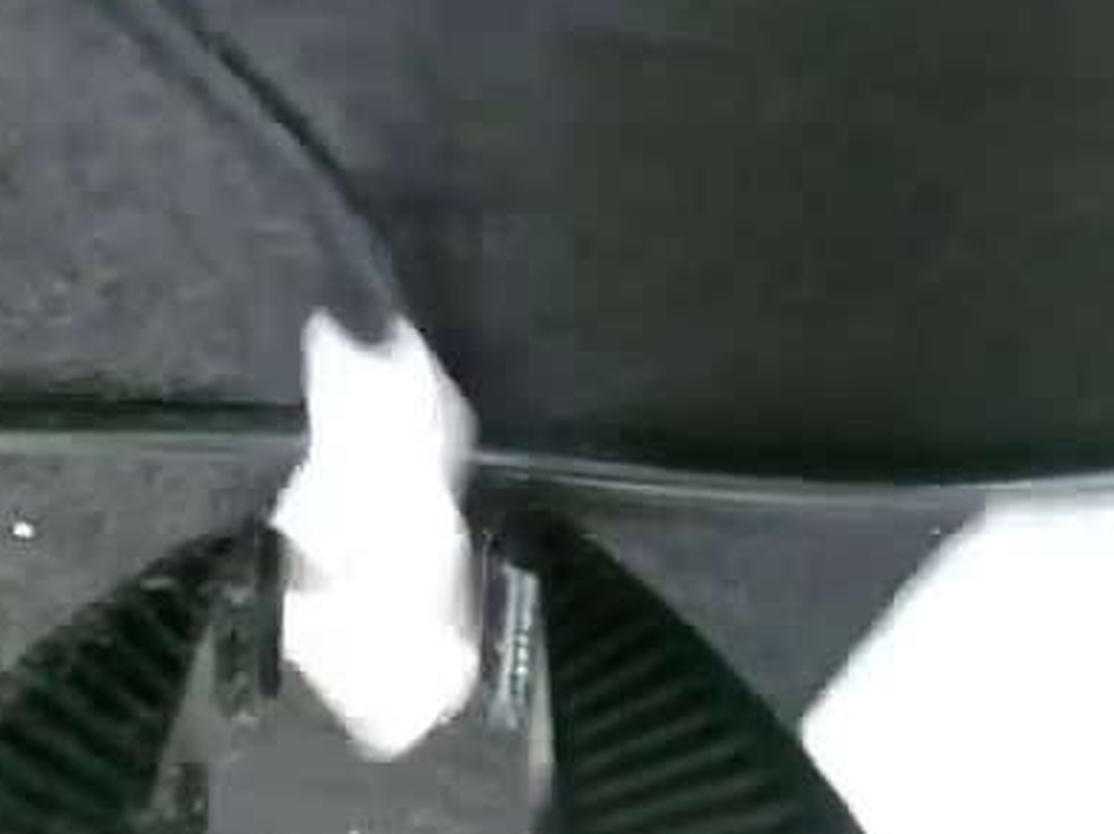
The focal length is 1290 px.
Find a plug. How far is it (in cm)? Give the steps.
Pixel: (384, 486)
Endpoints: (278, 536), (470, 533)
Apparent size = sqrt((470 - 278)**2 + (536 - 533)**2) = 192 px
Actual size ~ 1.8 cm
Distance = focal length * actual size / apparent size = 1290 * 1.8 / 192 = 12.1 cm
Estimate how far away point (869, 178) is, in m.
0.10
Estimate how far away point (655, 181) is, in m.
0.10
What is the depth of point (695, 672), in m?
0.10
